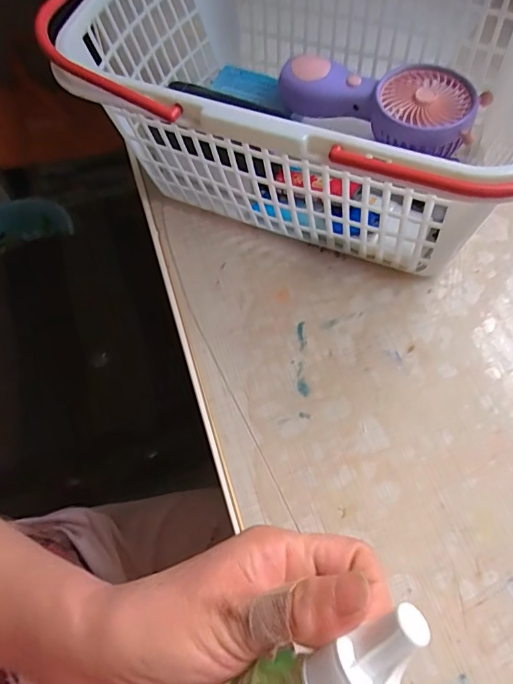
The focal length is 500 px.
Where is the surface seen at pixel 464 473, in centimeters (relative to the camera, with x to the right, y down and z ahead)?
(11.1, 7.0, 25.9)

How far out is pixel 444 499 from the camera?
25.5 centimetres

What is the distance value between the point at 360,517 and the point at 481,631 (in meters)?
0.073

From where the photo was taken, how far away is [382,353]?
296 millimetres

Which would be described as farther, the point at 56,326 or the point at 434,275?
the point at 56,326

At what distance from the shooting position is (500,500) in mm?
251

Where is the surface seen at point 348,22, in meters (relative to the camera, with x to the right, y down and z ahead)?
(0.064, -0.222, 0.333)

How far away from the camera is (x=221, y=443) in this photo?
0.284 m

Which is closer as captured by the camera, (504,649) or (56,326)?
(504,649)

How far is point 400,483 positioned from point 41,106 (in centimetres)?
102.7

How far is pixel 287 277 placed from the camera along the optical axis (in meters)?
0.330

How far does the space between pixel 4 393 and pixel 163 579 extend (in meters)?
0.696

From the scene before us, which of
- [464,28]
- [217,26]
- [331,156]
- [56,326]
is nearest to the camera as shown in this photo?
[331,156]

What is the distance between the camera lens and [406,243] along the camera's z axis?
0.281 metres

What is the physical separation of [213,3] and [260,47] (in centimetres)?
4.4

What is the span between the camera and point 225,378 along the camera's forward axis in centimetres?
30.0

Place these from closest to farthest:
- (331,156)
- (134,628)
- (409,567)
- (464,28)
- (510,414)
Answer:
(134,628) < (331,156) < (409,567) < (510,414) < (464,28)

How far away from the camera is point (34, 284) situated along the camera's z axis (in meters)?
0.785

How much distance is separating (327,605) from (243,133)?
19.7cm

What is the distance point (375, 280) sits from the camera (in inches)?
12.56

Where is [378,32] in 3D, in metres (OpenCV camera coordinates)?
(0.085, -0.215, 0.331)

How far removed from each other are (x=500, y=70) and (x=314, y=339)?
21.7 centimetres

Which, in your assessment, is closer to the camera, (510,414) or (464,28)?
(510,414)
